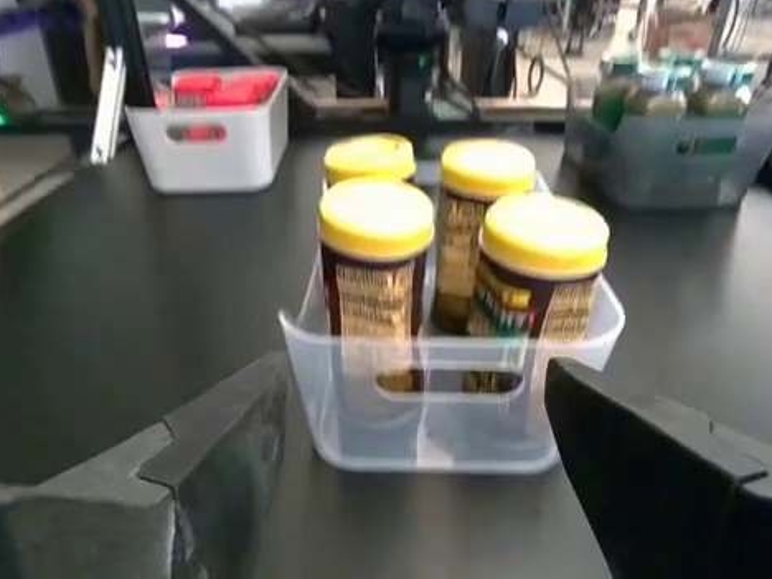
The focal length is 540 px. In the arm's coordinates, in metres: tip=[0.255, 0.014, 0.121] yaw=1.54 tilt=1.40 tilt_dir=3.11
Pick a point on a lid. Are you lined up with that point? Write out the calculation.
Lid: pixel (376, 210)
Spot straight below the gripper: below the picture
Error right in the picture ≈ -0.008 m
Error up in the picture ≈ 0.132 m
Picture right, in the arm's axes = (cos(yaw), sin(yaw)) = (cos(1.54), sin(1.54)) = (0.031, 1.000)
Picture up, in the arm's axes = (-sin(yaw), cos(yaw)) = (-1.000, 0.031)
Move = error right · picture right + error up · picture up = -0.008 · (0.031, 1.000) + 0.132 · (-1.000, 0.031) = (-0.132, -0.004) m
Target = tip + move = (0.255, 0.014) + (-0.132, -0.004) = (0.123, 0.010) m
Length of the move = √((-0.132)² + (-0.004)²) = 0.132 m
Lined up (within 0.02 m)? 0.132 ≥ 0.02, so no
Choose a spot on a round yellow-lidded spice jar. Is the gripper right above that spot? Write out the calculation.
Round yellow-lidded spice jar: pixel (546, 233)
Spot straight below the gripper: below the picture
Error right in the picture ≈ 0.060 m
Error up in the picture ≈ 0.115 m
Picture right, in the arm's axes = (cos(yaw), sin(yaw)) = (cos(1.54), sin(1.54)) = (0.031, 1.000)
Picture up, in the arm's axes = (-sin(yaw), cos(yaw)) = (-1.000, 0.031)
Move = error right · picture right + error up · picture up = 0.060 · (0.031, 1.000) + 0.115 · (-1.000, 0.031) = (-0.113, 0.064) m
Target = tip + move = (0.255, 0.014) + (-0.113, 0.064) = (0.142, 0.078) m
Length of the move = √((-0.113)² + 0.064²) = 0.130 m
Lined up (within 0.02 m)? 0.130 ≥ 0.02, so no
